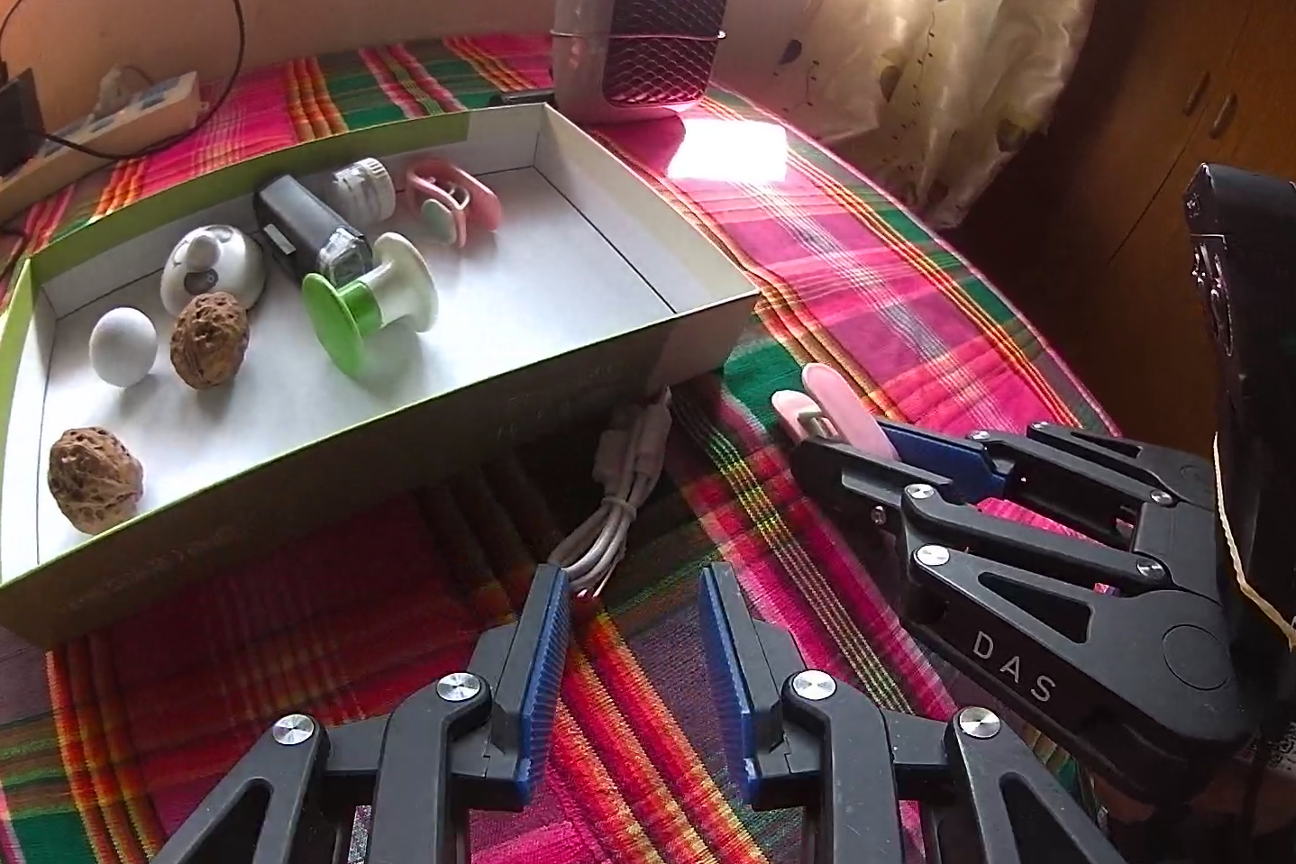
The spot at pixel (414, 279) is 2.7cm above the table.
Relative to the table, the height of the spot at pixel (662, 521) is 0.0cm.
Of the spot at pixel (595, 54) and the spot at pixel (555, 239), the spot at pixel (555, 239) is lower.
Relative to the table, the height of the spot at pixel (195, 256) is 2.6cm.
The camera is 12.9cm above the table.
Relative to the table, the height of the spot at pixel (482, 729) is 4.2cm.
